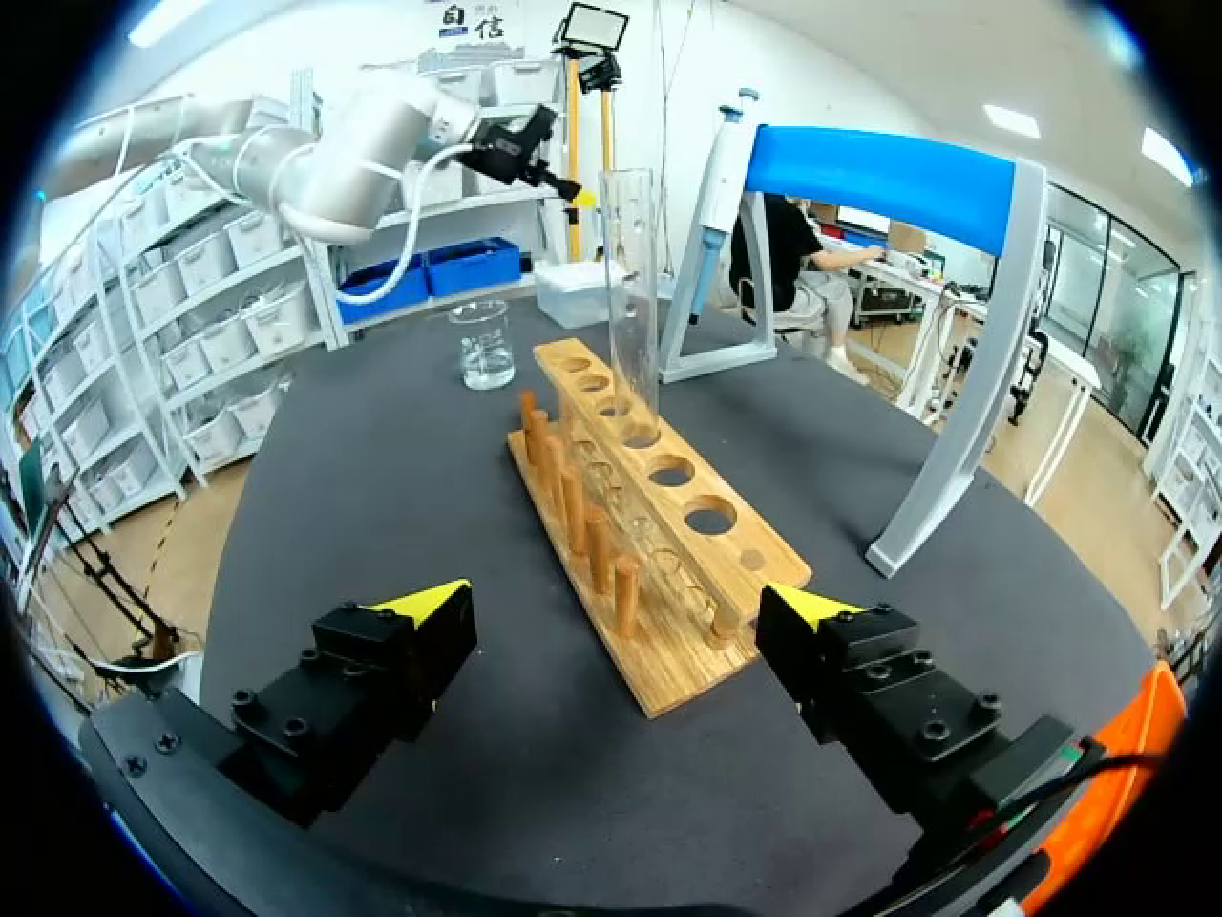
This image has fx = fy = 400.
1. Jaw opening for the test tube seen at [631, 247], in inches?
0.7 in
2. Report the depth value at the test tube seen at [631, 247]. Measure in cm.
13.6 cm
